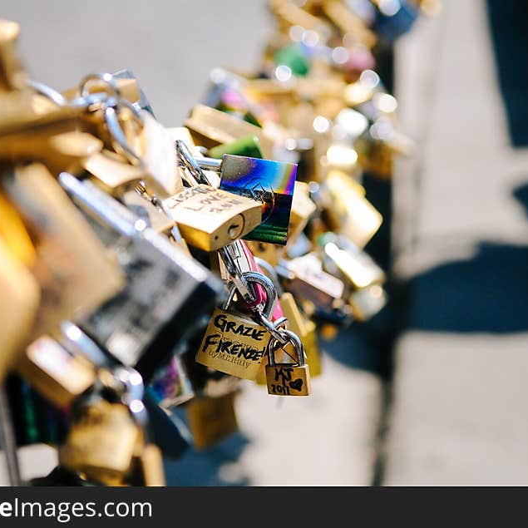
(1) please estimate depth for the engraved padlock at pixel [210, 209]
(in mm)
Solution: 505 mm.
(2) am i right that the padlock shackle at pixel [266, 290] is further from camera than the spot at pixel [220, 421]
Reply YES or NO.
Solution: NO.
(3) Find which of the spot at pixel [112, 399] and the spot at pixel [28, 240] lies farther from the camera.
Solution: The spot at pixel [112, 399].
(4) Estimate depth: the spot at pixel [2, 193]. (in mm)
Solution: 428 mm.
(5) dist the engraved padlock at pixel [210, 209] to the padlock shackle at pixel [266, 290] in mm?
Solution: 53 mm.
(6) Determine the distance from the spot at pixel [28, 240] to the spot at pixel [112, 399]. (in mm)
Solution: 104 mm.
